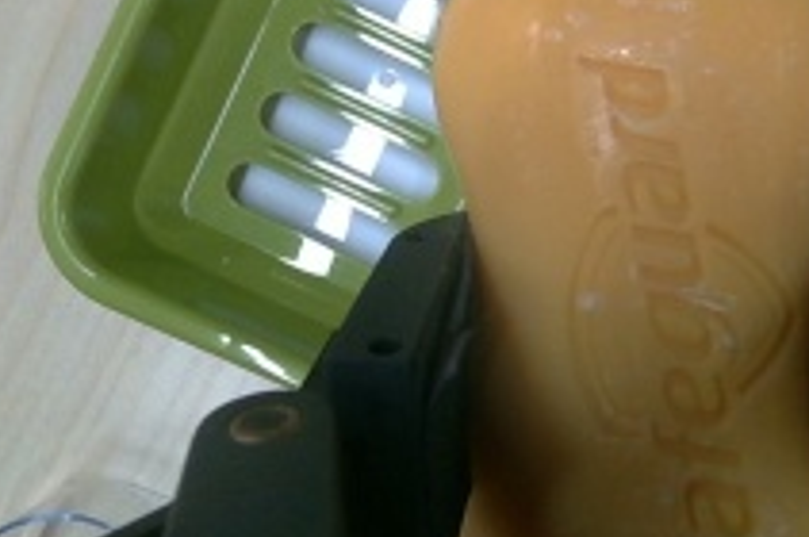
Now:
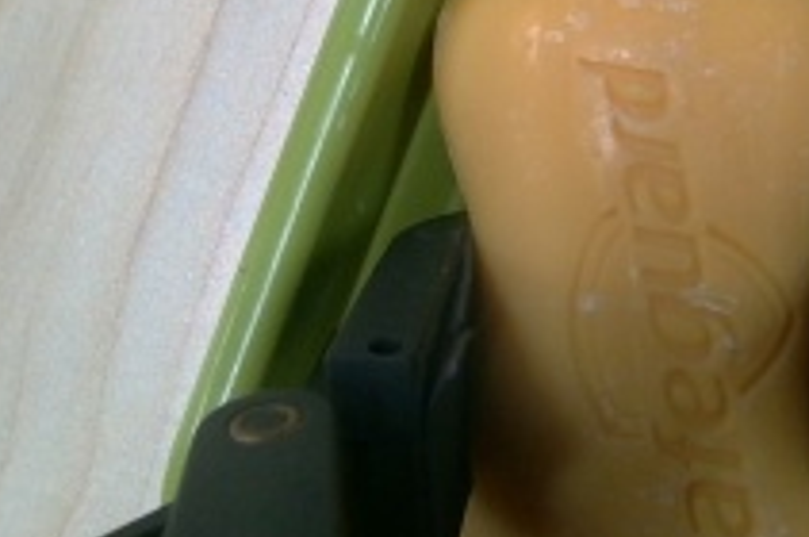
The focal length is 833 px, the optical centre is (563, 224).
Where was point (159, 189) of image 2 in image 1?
[62, 38]
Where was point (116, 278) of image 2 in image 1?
[30, 95]
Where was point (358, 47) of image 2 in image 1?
out of view
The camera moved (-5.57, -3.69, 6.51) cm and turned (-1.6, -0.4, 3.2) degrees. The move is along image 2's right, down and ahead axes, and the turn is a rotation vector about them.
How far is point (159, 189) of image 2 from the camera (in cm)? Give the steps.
Same point in image 1: (62, 38)
Lens distortion: small
Corrected for the turn = (62, 38) rotated by (1.6, 0.4, -3.2) degrees = (57, 43)
Shift in y = 43 - 189 = -146 px
Pixels from centre = 43 - 224 = -181 px
Depth = (focal length * move down - pixels from centre * move ahead) / shift = (833 * (-3.69) - (-181) * 6.51) / (-146) = (-3073.77 - (-1178.31)) / (-146) = -1895.46 / (-146) = 13.0 cm
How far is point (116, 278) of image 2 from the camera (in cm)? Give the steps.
Same point in image 1: (30, 95)
Lens distortion: small
Corrected for the turn = (30, 95) rotated by (1.6, 0.4, -3.2) degrees = (29, 102)
Shift in y = 102 - 278 = -176 px
Pixels from centre = 102 - 224 = -122 px
Depth = (focal length * move down - pixels from centre * move ahead) / shift = (833 * (-3.69) - (-122) * 6.51) / (-176) = (-3073.77 - (-794.22)) / (-176) = -2279.55 / (-176) = 13.0 cm
